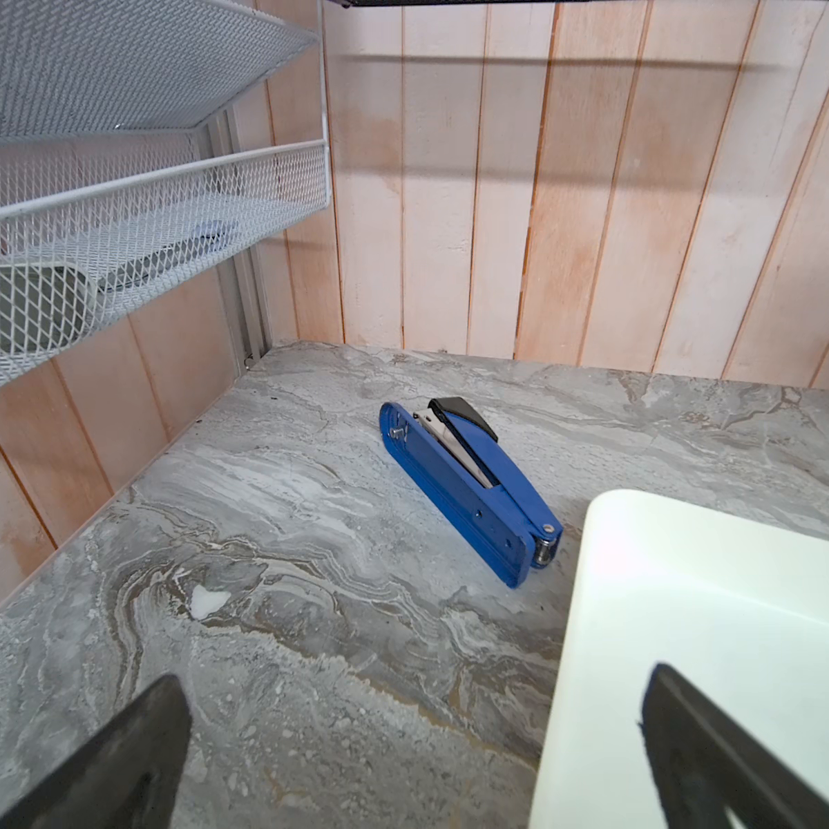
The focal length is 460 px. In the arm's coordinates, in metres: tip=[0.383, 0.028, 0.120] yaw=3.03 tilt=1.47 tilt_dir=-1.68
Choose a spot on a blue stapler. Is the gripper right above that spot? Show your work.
Blue stapler: pixel (443, 444)
Spot straight below the gripper: below the picture
Error right in the picture ~ 0.016 m
Error up in the picture ~ 0.196 m
Picture right, in the arm's axes = (cos(yaw), sin(yaw)) = (cos(3.03), sin(3.03)) = (-0.994, 0.111)
Picture up, in the arm's axes = (-sin(yaw), cos(yaw)) = (-0.111, -0.994)
Move = error right * picture right + error up * picture up = 0.016 * (-0.994, 0.111) + 0.196 * (-0.111, -0.994) = (-0.038, -0.193) m
Goal = tip + move = (0.383, 0.028) + (-0.038, -0.193) = (0.345, -0.165) m
Distance to move = sqrt((-0.038)**2 + (-0.193)**2) = 0.197 m
Lined up (within 0.02 m)? 0.197 >= 0.02, so no
